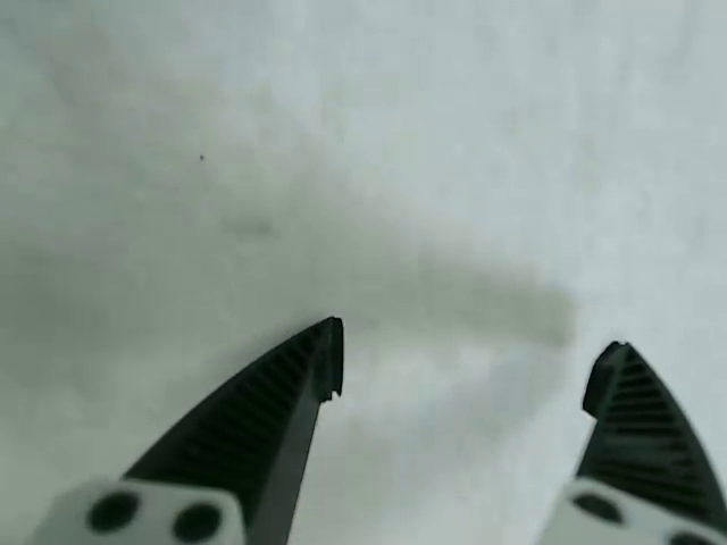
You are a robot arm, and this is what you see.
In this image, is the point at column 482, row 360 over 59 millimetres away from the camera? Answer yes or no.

yes

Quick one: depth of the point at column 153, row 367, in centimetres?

13.7

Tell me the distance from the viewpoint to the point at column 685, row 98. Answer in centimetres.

12.3

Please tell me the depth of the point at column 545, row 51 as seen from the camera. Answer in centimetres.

12.0

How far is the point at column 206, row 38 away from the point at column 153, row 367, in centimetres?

8.3

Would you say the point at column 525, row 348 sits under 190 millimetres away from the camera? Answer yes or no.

yes

